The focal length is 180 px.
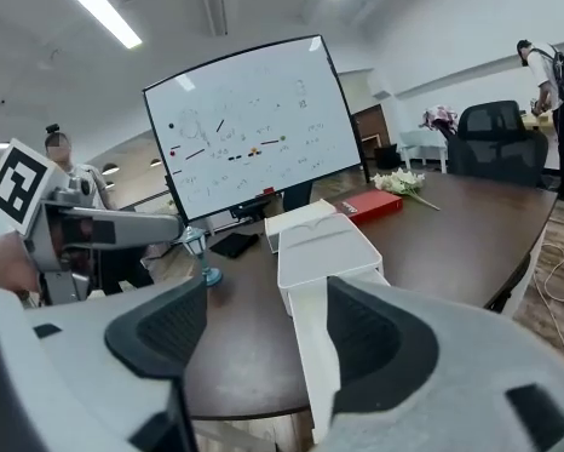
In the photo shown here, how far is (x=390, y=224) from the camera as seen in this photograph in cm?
55.2

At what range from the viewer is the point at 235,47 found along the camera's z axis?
2.144 metres

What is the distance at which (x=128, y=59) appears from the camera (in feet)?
5.704

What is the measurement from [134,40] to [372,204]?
2.739m

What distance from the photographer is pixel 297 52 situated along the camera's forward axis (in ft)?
2.603

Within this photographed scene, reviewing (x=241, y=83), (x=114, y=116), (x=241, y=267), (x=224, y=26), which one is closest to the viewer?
(x=241, y=267)

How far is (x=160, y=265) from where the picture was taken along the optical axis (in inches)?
102.87

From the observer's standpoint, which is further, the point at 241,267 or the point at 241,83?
the point at 241,83

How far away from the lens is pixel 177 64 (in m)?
2.058

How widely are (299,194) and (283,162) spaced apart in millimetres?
368

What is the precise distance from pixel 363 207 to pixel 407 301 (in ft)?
2.085

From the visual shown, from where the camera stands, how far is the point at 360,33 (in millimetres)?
2313

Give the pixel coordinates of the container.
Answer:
[327, 249]

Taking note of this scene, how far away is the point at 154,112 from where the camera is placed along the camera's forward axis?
0.802 meters

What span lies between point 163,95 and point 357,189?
1.251 meters

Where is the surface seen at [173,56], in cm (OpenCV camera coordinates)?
(-185.3, -287.4, 196.5)

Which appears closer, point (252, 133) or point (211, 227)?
point (252, 133)

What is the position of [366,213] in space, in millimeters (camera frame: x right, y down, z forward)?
(292, -35, 614)
